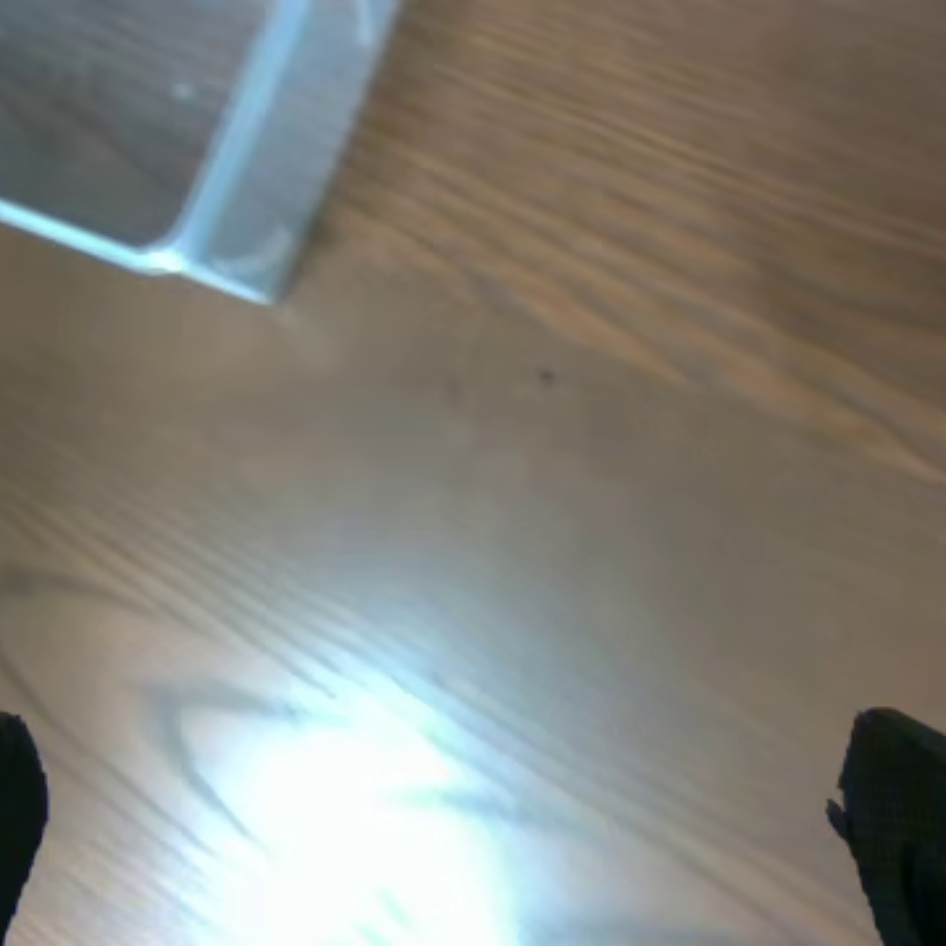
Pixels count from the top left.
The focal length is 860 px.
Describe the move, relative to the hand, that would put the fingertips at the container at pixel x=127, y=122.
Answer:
The fingertips need to go 14.4 cm left, 5.4 cm up and 36.2 cm forward.
